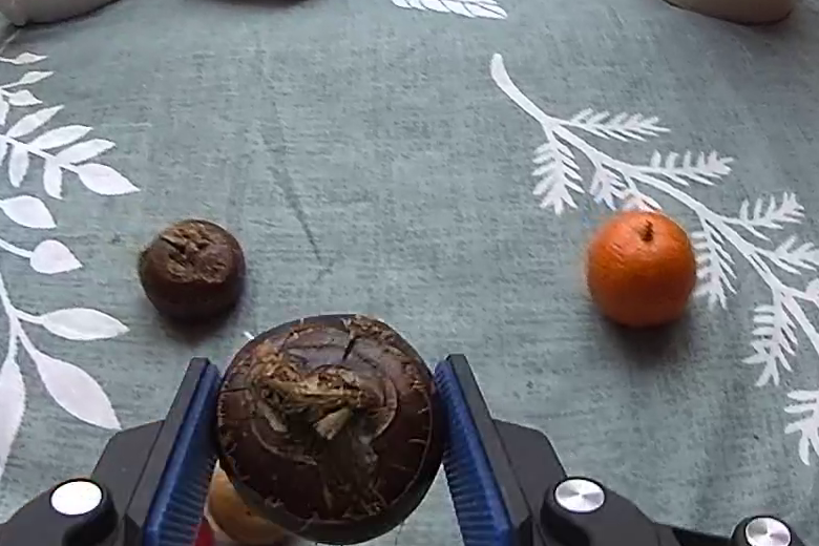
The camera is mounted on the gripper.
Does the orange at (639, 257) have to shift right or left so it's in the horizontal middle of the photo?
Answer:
Left.
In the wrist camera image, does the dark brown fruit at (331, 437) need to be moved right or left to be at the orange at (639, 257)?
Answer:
Right.
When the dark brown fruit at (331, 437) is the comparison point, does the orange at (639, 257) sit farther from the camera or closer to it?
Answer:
Farther.
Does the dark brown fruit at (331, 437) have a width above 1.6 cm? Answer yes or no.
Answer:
Yes.
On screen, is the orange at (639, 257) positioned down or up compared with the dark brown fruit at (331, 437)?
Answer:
Up.
